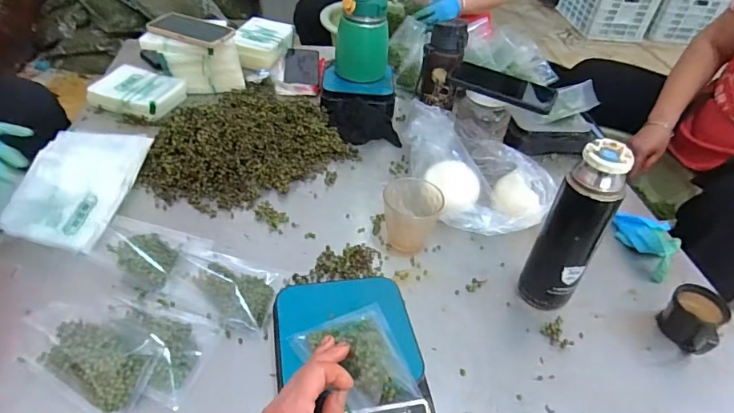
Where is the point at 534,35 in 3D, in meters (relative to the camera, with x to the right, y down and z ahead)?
(0.883, -0.900, 2.471)

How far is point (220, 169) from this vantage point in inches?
29.20

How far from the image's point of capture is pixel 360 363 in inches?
17.18

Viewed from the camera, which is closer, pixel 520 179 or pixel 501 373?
pixel 501 373

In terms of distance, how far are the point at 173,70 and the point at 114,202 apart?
366 mm

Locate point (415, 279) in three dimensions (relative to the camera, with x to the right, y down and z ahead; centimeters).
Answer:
(6.7, 10.1, 64.8)

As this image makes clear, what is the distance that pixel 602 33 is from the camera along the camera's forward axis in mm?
2538

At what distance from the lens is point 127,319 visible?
20.86 inches

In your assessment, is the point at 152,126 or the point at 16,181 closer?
the point at 16,181

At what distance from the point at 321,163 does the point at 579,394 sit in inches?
20.21

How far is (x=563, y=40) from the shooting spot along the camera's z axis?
2.514 meters

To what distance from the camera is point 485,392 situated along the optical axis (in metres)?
0.529

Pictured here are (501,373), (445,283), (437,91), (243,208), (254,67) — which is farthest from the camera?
(254,67)

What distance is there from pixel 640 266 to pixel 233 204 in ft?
2.038

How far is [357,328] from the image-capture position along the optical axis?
0.478 m

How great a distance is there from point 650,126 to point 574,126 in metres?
0.315

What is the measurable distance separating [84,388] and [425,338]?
0.369 metres

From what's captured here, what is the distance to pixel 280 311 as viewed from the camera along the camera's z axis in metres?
0.530

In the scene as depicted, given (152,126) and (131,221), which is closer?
(131,221)

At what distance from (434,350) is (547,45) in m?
2.234

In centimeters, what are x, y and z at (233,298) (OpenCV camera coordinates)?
(-16.3, 11.2, 57.5)

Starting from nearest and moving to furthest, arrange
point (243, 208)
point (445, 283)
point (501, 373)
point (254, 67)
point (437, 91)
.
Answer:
point (501, 373) → point (445, 283) → point (243, 208) → point (437, 91) → point (254, 67)

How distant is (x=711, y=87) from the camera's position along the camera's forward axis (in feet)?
3.385
